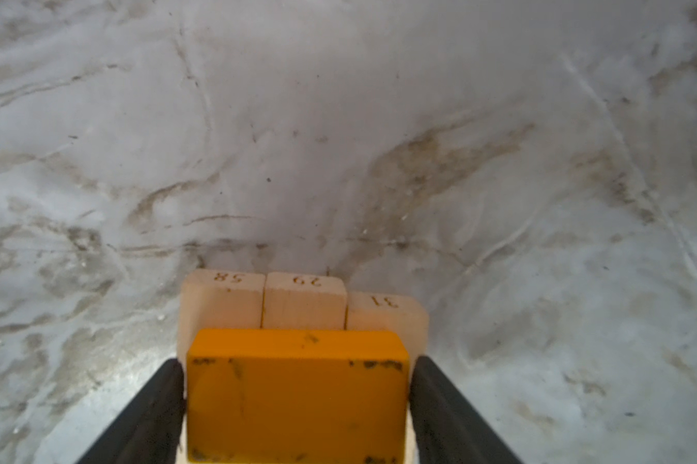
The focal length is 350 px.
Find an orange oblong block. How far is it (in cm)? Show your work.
Location: (297, 397)
Edges: (188, 395), (406, 398)
Span in the image = sqrt((406 - 188)**2 + (398 - 395)**2) = 218 px
True span ~ 5.6 cm
Distance from the camera = focal length * true span / span in the image = 350 * 5.6 / 218 = 9.0 cm
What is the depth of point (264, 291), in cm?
10.4
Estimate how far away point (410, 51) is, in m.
0.114
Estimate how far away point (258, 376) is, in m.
0.089
